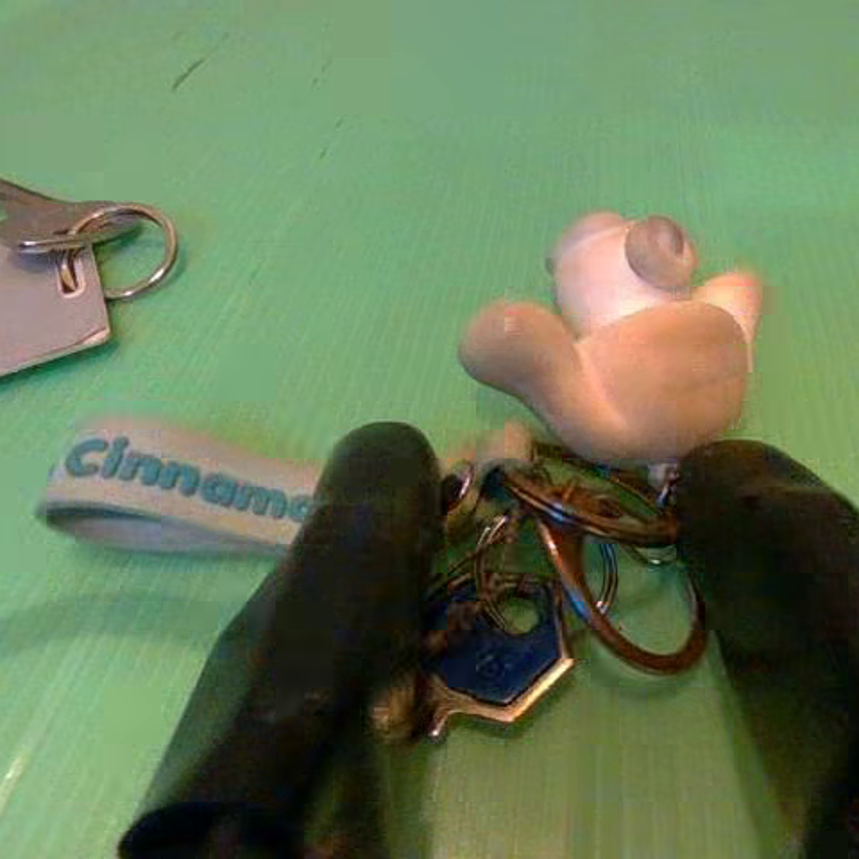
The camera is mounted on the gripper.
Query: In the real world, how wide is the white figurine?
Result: 32 millimeters
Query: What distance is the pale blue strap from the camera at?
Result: 97 millimeters
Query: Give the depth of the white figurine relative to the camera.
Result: 92 millimeters
